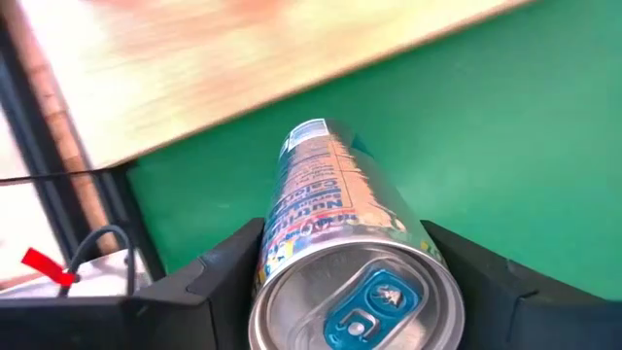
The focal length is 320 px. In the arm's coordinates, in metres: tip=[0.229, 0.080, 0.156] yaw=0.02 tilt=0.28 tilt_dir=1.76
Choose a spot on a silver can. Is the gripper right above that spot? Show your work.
Silver can: pixel (360, 292)
Spot straight below the gripper: (342, 233)
Offset right in the image ≈ 0.002 m
Offset up in the image ≈ -0.004 m
Image right, in the arm's axes = (cos(yaw), sin(yaw)) = (cos(0.02), sin(0.02)) = (1.000, 0.020)
Image up, in the arm's axes = (-sin(yaw), cos(yaw)) = (-0.020, 1.000)
Move = offset right · image right + offset up · image up = 0.002 · (1.000, 0.020) + (-0.004) · (-0.020, 1.000) = (0.002, -0.004) m
Goal = tip + move = (0.229, 0.080) + (0.002, -0.004) = (0.231, 0.076) m
Length of the move = √(0.002² + (-0.004)²) = 0.004 m
Lined up (within 0.02 m)? 0.004 < 0.02, so yes
